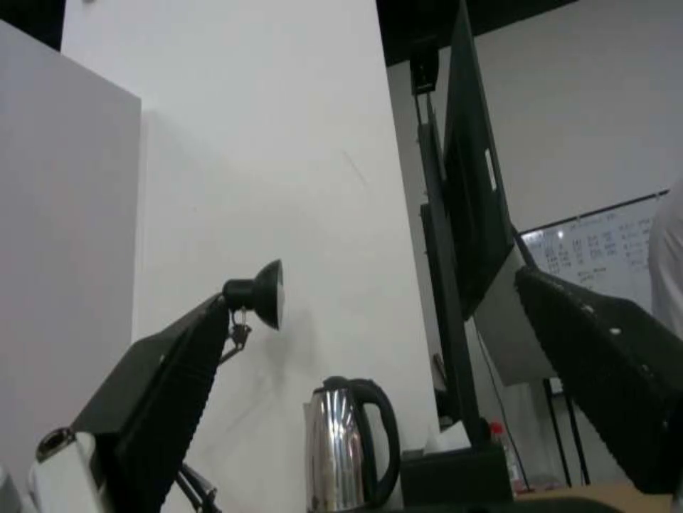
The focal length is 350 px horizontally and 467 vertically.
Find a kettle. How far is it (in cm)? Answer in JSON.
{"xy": [342, 483], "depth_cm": 69.8}
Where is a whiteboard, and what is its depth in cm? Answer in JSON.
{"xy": [596, 250], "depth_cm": 247.1}
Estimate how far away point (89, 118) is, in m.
0.98
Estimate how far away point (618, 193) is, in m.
2.44
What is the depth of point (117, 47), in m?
1.21
